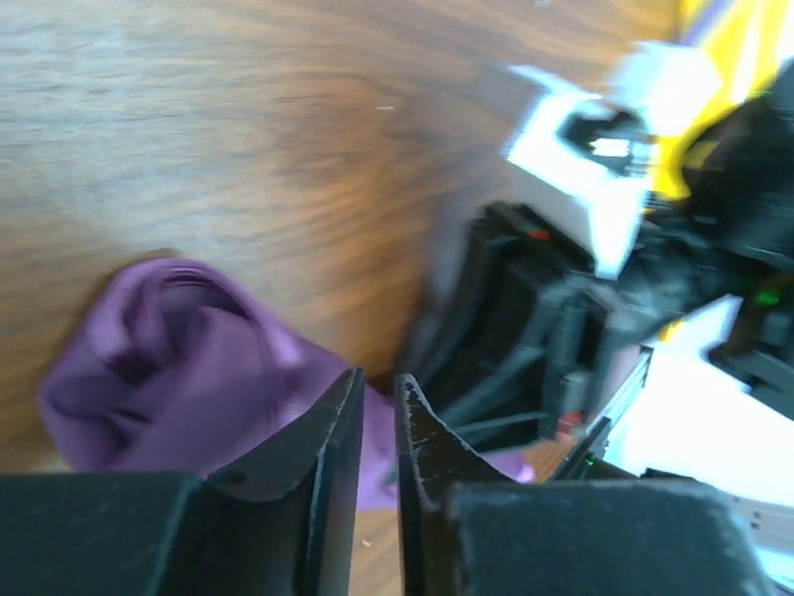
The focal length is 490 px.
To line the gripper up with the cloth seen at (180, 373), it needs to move 2.2 in left.
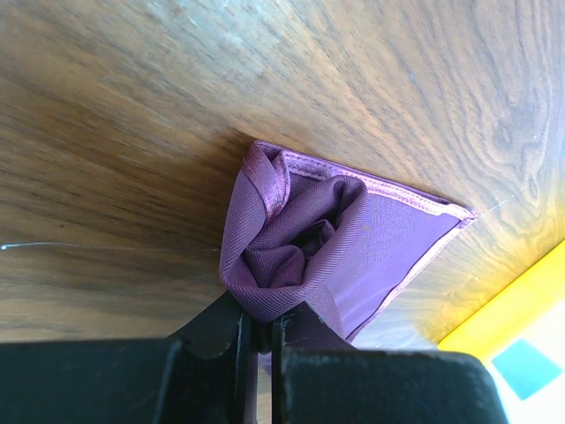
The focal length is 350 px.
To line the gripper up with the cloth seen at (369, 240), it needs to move 2.1 in right.
